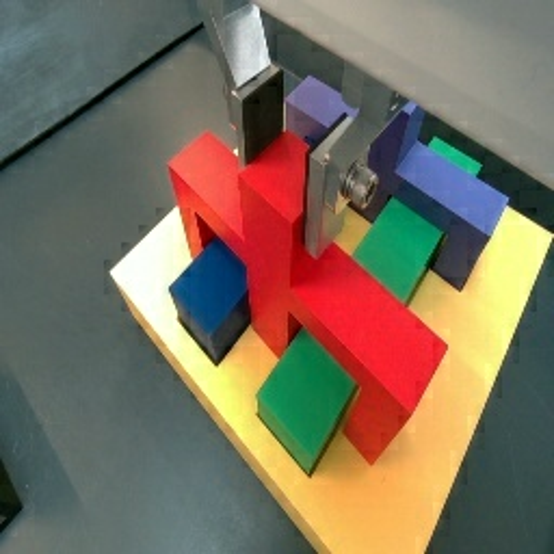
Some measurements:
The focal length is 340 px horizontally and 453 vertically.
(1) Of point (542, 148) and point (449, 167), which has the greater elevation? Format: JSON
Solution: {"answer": "point (542, 148)"}
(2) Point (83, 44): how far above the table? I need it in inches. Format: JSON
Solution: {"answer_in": 1.5}
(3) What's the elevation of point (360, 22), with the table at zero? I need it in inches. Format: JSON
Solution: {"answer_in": 8.4}
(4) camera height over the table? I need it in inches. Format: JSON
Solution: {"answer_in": 9.8}
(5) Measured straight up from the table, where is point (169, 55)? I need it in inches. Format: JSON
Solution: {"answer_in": 0.0}
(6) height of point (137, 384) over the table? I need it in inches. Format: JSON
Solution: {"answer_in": 0.0}
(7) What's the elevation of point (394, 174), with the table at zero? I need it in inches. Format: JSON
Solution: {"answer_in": 3.7}
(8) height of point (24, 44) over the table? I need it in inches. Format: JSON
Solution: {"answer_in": 2.1}
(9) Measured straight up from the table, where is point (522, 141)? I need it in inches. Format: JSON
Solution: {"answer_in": 8.2}
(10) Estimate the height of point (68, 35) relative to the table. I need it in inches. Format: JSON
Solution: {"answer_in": 1.8}
